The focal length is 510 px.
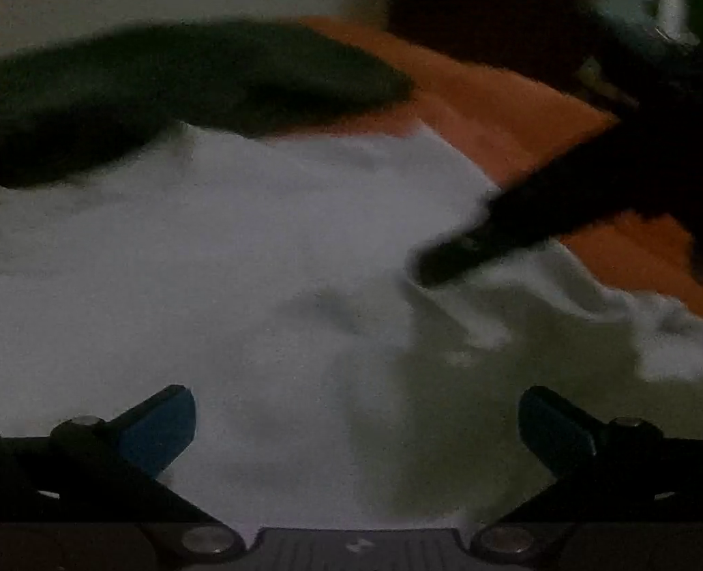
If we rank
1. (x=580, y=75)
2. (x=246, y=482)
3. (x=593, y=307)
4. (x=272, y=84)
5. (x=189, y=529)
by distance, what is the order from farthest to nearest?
(x=580, y=75) > (x=272, y=84) > (x=593, y=307) > (x=246, y=482) > (x=189, y=529)

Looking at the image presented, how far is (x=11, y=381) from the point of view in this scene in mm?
191

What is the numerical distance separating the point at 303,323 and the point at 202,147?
19.8 centimetres

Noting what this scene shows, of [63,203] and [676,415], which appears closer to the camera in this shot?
[676,415]

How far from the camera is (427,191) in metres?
0.326

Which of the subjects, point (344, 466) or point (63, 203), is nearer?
point (344, 466)

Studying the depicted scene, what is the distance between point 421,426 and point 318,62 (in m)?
0.413

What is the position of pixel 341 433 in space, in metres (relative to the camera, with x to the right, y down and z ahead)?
(-0.004, 0.055, 0.184)

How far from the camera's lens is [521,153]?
43.6cm

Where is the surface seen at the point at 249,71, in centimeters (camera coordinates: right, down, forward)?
(-9.5, -19.7, 43.7)

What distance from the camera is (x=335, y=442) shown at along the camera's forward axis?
0.180m

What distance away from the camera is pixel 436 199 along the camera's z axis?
0.317 metres

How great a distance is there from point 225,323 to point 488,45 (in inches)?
44.58

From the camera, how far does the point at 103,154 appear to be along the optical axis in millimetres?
348

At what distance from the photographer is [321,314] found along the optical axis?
0.756 feet

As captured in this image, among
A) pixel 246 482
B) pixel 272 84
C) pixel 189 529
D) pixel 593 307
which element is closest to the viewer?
pixel 189 529

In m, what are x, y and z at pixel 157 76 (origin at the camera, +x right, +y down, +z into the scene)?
(-0.174, -0.187, 0.408)

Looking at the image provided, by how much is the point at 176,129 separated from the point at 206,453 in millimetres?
278

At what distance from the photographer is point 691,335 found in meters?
0.227

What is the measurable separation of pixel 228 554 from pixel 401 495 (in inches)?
4.58

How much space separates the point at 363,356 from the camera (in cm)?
21.1

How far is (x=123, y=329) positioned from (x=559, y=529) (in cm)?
21.0
